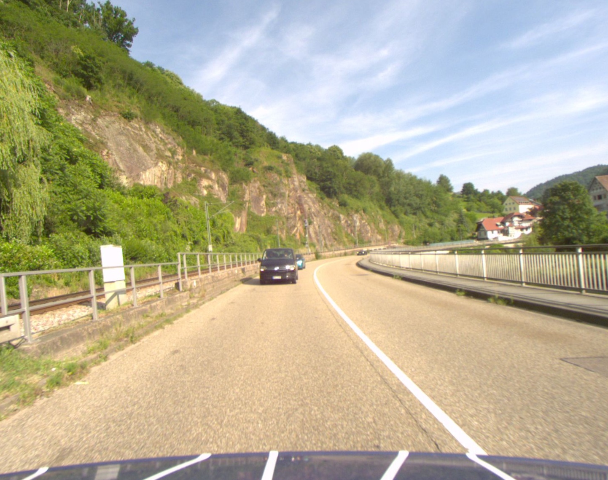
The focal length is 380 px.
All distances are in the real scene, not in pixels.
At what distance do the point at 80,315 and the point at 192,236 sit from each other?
36.6 meters

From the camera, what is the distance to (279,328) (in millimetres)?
8602

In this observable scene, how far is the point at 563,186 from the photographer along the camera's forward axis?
240ft

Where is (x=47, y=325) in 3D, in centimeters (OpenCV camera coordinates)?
(-616, 205, 859)

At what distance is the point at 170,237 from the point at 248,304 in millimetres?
24397

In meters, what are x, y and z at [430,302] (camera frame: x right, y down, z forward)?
(3.74, 1.92, 11.94)

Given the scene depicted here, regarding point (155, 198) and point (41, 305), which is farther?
point (155, 198)

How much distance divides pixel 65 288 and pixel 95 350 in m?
12.9

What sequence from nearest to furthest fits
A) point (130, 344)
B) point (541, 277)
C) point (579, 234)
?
point (130, 344) → point (541, 277) → point (579, 234)

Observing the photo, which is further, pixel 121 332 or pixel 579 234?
pixel 579 234

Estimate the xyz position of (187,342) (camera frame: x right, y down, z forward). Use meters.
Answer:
(-2.33, 2.03, 7.29)

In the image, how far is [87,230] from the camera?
96.9 ft

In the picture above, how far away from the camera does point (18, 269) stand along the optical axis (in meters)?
14.7

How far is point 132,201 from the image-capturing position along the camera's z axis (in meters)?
39.0

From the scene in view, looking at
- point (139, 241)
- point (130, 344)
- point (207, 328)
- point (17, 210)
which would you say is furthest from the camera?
point (139, 241)

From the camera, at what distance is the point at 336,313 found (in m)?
10.4

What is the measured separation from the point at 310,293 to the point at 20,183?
50.2 ft

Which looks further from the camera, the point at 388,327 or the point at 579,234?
the point at 579,234

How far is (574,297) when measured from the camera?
10.1 metres

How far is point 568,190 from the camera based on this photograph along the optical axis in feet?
242

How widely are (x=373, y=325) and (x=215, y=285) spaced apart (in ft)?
34.9

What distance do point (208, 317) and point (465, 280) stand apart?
35.2 ft

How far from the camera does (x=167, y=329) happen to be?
27.9ft
